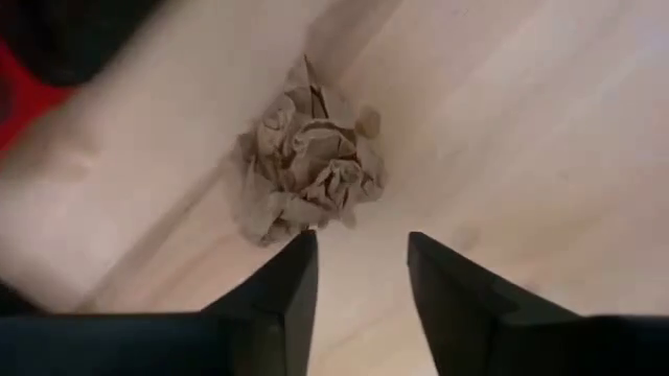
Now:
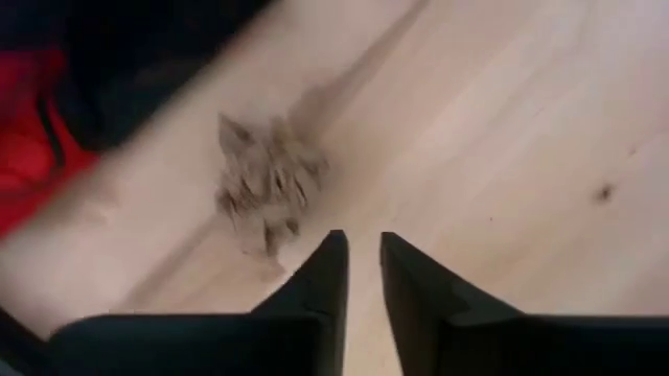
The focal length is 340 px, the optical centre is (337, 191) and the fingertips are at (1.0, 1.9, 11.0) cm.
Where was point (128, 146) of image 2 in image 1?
[104, 79]
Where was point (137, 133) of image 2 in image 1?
[113, 64]
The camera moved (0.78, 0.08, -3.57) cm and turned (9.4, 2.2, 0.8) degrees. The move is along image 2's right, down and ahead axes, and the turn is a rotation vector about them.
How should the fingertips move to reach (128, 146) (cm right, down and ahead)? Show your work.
Same point in image 1: (104, 79)
Lens distortion: small
Without the rotation = (104, 79) rotated by (-9.4, -2.2, -0.8) degrees = (93, 139)
Shift in x = 93 − 128 = -35 px
Pixels from centre = 93 − 337 = -244 px
Depth = (focal length × move right − pixels from centre × move ahead) ÷ shift = (340 × 0.78 − (-244) × (-3.57)) ÷ (-35) = (265.2 − 871.08) ÷ (-35) = -605.88 ÷ (-35) = 17.3 cm
Right of the camera ≈ -10.8 cm
Down from the camera ≈ -2.3 cm
Offset = (right, down, depth) − fingertips = (-10.8, -2.3, 17.3) − (1.0, 1.9, 11.0) = (-11.8, -4.2, 6.3) cm
Between the fingers? no
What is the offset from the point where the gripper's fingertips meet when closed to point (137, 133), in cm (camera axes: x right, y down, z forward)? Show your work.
Same point in image 1: (113, 64)
Lens distortion: small
Without the rotation = (113, 64) rotated by (-9.4, -2.2, -0.8) degrees = (103, 125)
Shift in x = 103 − 137 = -34 px
Pixels from centre = 103 − 337 = -234 px
Depth = (focal length × move right − pixels from centre × move ahead) ÷ shift = (340 × 0.78 − (-234) × (-3.57)) ÷ (-34) = (265.2 − 835.38) ÷ (-34) = -570.18 ÷ (-34) = 16.8 cm
Right of the camera = (x − centre x) × depth ÷ focal length = (137 − 337) × 16.8 ÷ 340 = -9.9 cm
Down from the camera = (y − centre y) × depth ÷ focal length = (133 − 191) × 16.8 ÷ 340 = -2.9 cm
Offset = (right, down, depth) − fingertips = (-9.9, -2.9, 16.8) − (1.0, 1.9, 11.0) = (-10.9, -4.8, 5.8) cm
Between the fingers? no
